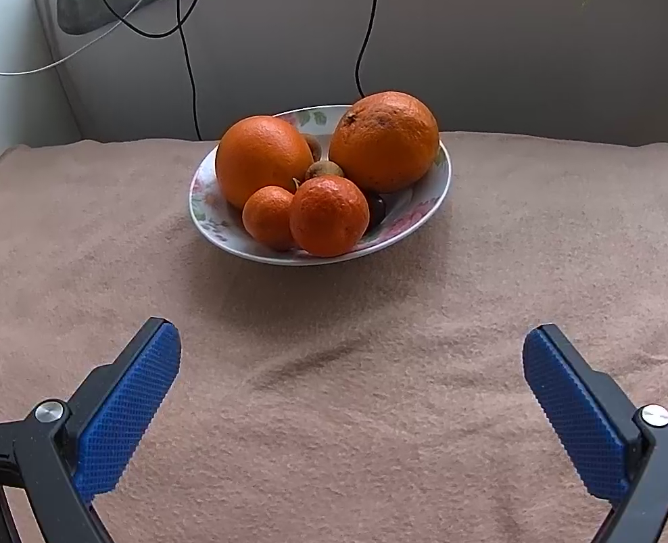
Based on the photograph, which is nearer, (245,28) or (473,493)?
(473,493)

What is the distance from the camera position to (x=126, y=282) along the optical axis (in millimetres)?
261

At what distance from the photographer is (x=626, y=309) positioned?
20.0 centimetres

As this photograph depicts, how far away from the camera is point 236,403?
0.641 ft

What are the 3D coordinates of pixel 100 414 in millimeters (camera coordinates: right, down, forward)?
(-47, 31, 72)

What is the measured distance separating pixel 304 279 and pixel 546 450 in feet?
0.54

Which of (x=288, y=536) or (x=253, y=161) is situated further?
(x=253, y=161)

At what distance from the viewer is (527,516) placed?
138 mm

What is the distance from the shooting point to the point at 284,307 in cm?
23.7

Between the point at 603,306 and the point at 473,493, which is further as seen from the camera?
the point at 603,306

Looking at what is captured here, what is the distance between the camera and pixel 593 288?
0.21 meters

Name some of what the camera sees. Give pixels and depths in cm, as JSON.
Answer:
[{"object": "white floral ceramic bowl", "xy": [417, 212], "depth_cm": 23.9}]

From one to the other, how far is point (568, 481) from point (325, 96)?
0.46 metres

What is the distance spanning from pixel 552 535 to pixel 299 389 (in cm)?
13.7

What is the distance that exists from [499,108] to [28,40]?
26.77 inches

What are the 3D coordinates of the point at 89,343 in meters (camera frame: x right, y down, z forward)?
(-0.153, 0.050, 0.228)

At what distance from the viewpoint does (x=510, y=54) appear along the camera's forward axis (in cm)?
39.3

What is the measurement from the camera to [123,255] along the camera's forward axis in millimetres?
279
